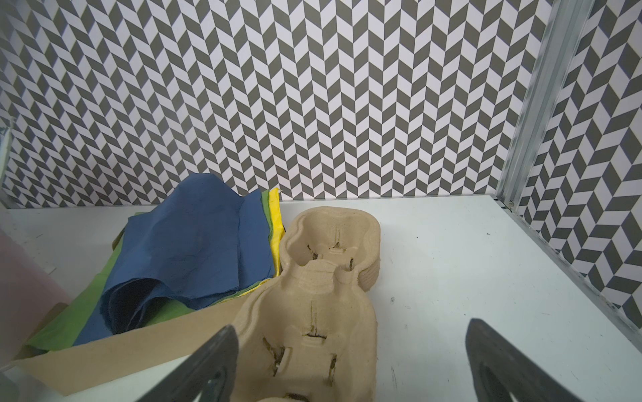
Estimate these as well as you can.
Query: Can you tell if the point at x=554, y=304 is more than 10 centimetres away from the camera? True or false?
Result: true
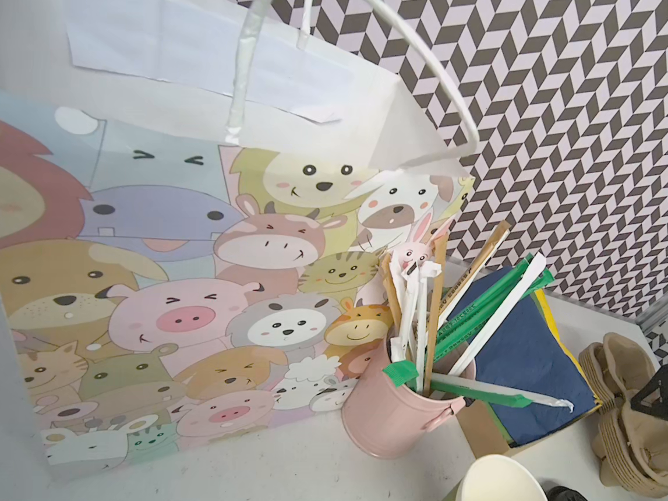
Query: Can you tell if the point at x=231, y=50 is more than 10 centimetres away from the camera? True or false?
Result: true
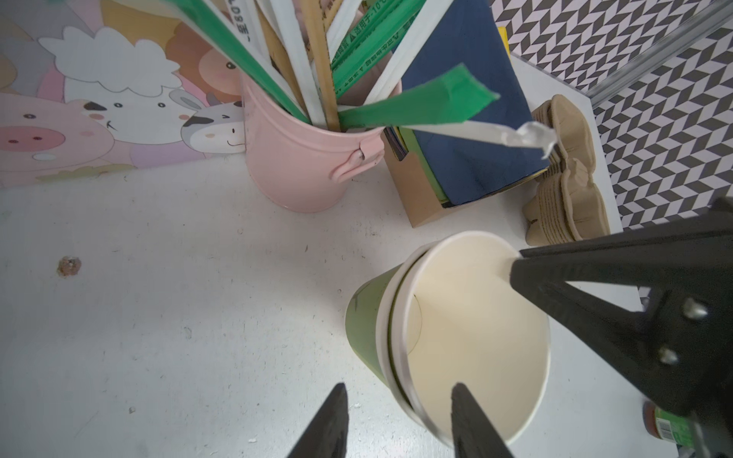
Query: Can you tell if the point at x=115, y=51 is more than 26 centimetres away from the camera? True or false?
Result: false
